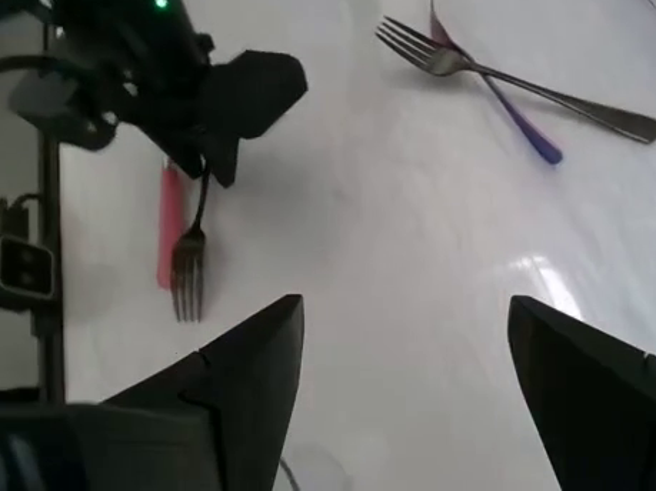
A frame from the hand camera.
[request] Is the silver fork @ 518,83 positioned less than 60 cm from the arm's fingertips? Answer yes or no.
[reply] Yes.
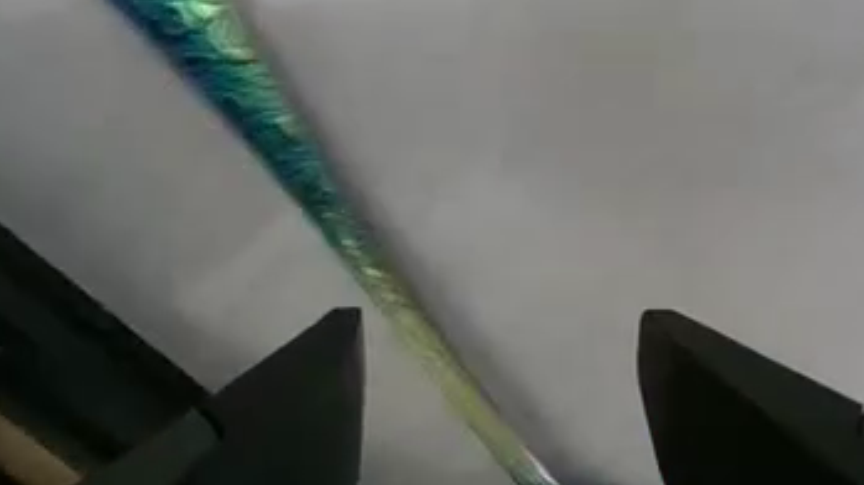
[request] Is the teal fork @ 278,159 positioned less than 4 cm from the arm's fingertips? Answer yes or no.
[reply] No.
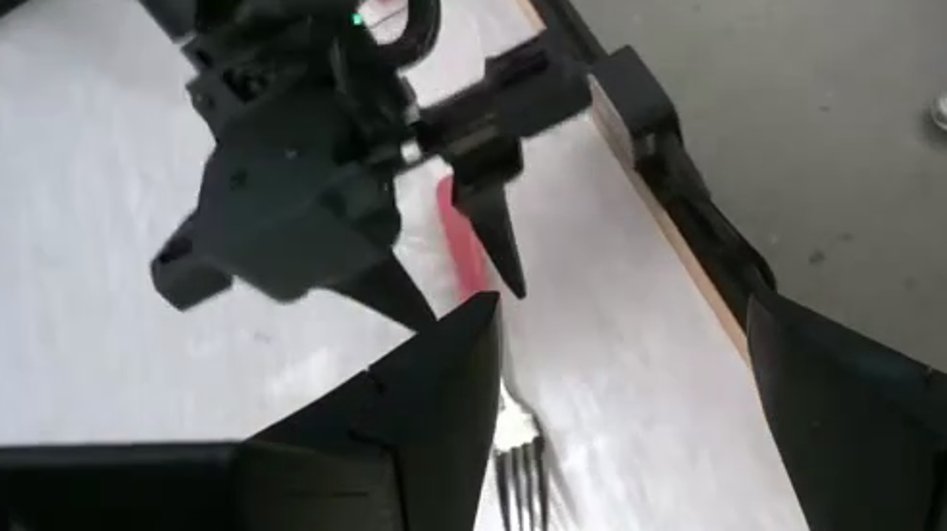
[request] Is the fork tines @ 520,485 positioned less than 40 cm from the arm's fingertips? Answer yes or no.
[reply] Yes.
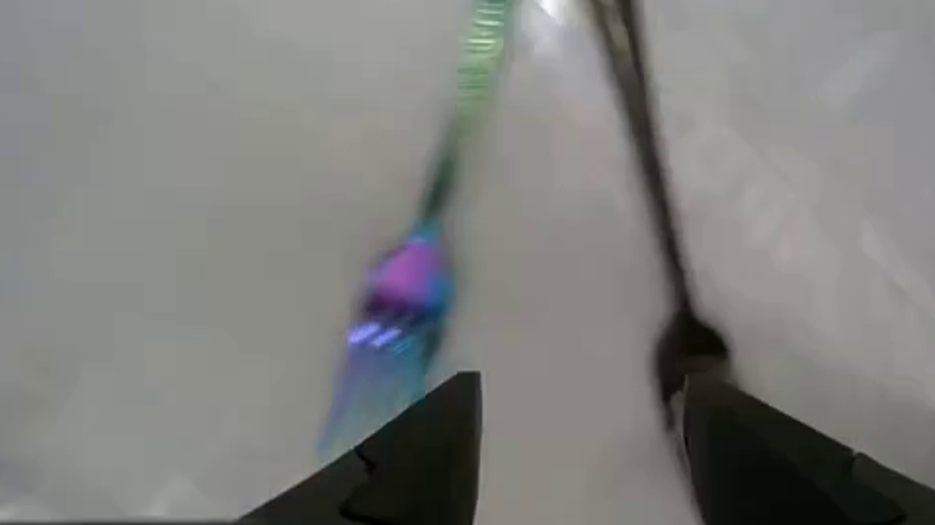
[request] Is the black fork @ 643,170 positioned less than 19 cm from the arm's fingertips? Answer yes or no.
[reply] Yes.
